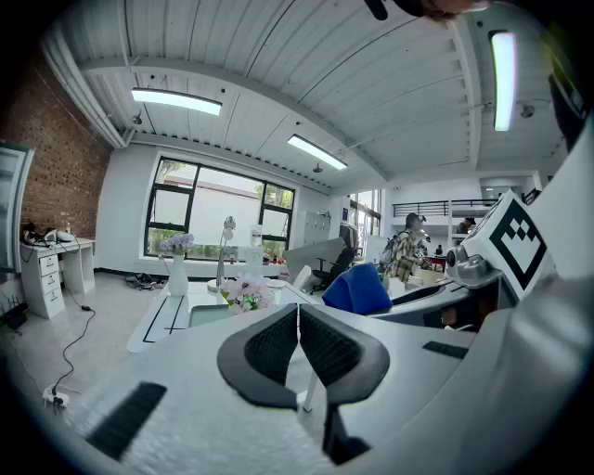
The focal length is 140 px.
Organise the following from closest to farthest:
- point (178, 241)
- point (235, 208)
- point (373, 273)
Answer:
point (373, 273) < point (178, 241) < point (235, 208)

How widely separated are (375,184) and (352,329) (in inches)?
156.31

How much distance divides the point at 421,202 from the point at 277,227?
6.108 meters

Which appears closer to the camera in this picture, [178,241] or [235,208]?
[178,241]

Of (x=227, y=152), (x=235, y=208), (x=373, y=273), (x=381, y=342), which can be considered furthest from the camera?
(x=235, y=208)

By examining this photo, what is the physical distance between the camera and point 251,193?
3.448 meters

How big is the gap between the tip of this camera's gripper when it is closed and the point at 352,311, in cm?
6.1

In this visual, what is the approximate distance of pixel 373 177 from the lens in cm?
325.2

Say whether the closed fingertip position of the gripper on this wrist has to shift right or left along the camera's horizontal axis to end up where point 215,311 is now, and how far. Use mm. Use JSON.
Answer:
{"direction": "left", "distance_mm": 355}

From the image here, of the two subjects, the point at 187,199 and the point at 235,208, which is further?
the point at 235,208

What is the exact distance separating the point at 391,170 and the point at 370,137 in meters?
1.449

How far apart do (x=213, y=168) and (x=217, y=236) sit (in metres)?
1.628

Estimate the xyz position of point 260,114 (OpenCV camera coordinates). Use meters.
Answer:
(-0.553, -1.812, 1.675)

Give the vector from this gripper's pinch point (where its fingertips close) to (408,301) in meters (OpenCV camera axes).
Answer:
(0.131, 0.029, 0.028)

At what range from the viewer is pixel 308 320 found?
0.088 metres

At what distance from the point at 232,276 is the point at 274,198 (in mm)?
2280

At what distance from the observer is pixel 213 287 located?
0.701 metres

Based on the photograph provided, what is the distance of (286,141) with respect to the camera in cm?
234.2

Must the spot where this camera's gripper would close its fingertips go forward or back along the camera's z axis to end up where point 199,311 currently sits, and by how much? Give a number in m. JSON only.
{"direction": "forward", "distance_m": 0.358}

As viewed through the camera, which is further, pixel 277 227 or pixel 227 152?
pixel 277 227

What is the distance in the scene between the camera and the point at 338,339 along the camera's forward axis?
63 mm

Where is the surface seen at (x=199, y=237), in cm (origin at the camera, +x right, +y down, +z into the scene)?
(-221.5, 6.0, 278.4)

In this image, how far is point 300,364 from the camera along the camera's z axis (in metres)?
0.306

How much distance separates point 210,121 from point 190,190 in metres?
1.543

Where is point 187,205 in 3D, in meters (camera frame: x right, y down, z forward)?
(-2.427, -0.659, 2.585)

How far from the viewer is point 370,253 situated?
3647mm

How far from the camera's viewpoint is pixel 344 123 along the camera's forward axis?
1.716 meters
